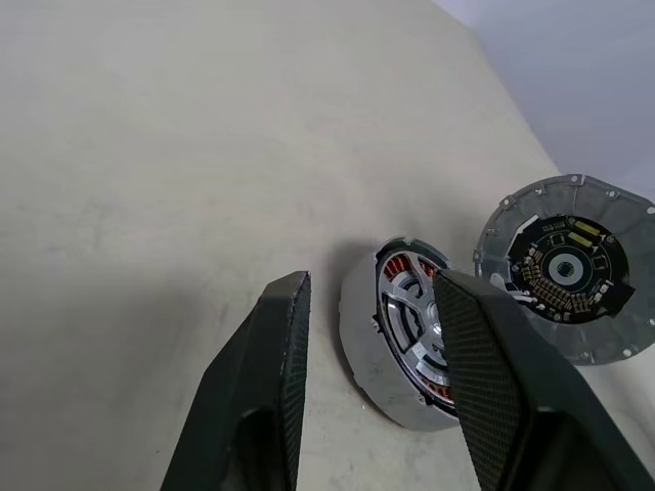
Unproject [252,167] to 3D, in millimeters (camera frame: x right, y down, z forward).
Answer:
(-36, -39, 198)

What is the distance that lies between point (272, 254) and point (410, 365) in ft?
0.241

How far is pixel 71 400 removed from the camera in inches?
4.05

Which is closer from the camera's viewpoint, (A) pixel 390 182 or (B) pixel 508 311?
(B) pixel 508 311

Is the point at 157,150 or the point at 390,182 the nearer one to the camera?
the point at 157,150

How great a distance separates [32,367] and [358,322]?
4.33 inches

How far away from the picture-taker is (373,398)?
16.6 centimetres

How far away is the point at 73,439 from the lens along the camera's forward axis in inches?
3.90

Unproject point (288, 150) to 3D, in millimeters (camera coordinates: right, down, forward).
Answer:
(-21, -53, 223)

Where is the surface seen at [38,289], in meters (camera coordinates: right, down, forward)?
(-0.082, 0.012, 0.114)

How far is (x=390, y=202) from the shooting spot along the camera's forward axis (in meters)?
0.263

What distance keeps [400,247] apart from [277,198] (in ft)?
0.208

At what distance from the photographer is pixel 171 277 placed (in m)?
0.142

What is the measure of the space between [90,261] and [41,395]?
0.044 meters

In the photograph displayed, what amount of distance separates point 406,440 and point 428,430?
10 millimetres

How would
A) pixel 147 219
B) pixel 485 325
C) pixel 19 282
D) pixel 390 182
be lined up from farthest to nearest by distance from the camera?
1. pixel 390 182
2. pixel 147 219
3. pixel 19 282
4. pixel 485 325

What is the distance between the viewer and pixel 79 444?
0.099 meters

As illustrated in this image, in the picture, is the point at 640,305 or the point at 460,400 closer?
the point at 460,400

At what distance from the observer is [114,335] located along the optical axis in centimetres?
11.9

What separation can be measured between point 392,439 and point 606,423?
0.384 feet

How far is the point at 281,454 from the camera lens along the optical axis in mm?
65

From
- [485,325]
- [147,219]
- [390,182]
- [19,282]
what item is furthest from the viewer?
[390,182]

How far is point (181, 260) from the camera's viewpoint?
5.84 inches
